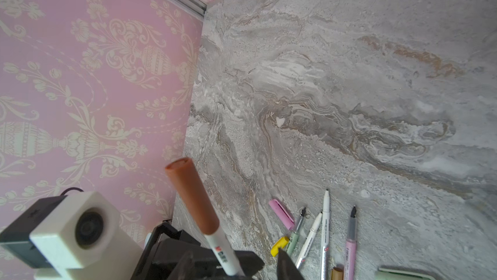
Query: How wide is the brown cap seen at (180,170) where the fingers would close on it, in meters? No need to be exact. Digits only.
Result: 0.01
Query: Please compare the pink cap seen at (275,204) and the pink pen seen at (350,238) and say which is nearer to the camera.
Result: pink pen
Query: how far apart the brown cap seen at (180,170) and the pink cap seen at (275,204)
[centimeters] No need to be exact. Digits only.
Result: 30
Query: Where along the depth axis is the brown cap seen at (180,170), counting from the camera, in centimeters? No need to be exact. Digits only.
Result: 8
